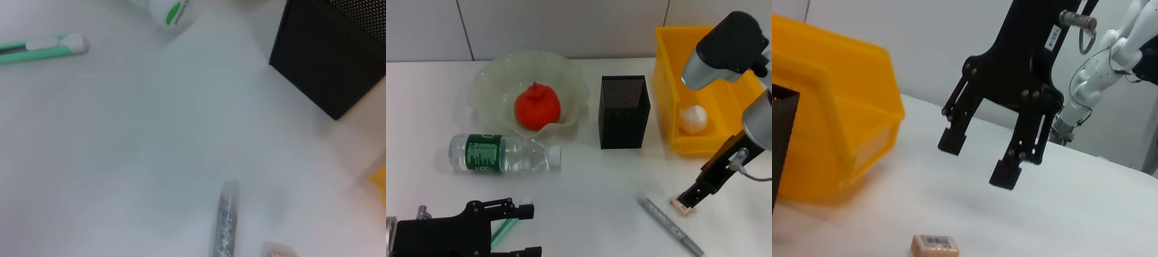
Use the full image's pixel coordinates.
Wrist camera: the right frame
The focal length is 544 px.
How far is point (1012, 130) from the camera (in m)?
0.825
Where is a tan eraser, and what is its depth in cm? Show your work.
Pixel: (934, 248)
Edge pixels: (910, 248), (958, 251)
Span in the image = sqrt((958 - 910)^2 + (251 - 248)^2) = 48 px
True span ≈ 3.7 cm
Distance from the camera = focal length * true span / span in the image = 544 * 3.7 / 48 = 41.9 cm
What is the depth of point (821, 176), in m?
0.437
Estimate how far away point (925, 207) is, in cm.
50.7
